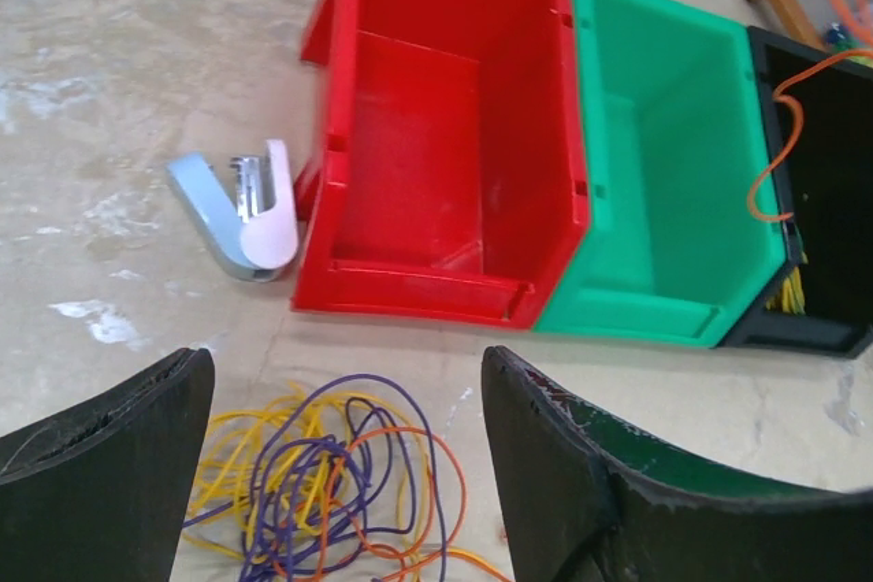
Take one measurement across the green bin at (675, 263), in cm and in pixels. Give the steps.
Actual span: about 18.3 cm
Edge pixels: (655, 340), (689, 7)
Span in pixels = sqrt((689 - 655)^2 + (340 - 7)^2) = 335 px
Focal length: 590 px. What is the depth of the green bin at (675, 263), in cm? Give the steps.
Depth = focal length * actual span / span in pixels = 590 * 18.3 / 335 = 32.2 cm
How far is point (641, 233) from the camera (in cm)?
37.0
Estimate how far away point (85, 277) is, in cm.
25.5
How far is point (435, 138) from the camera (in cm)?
33.4
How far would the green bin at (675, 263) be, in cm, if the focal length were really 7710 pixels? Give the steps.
Depth = focal length * actual span / span in pixels = 7710 * 18.3 / 335 = 421.2 cm
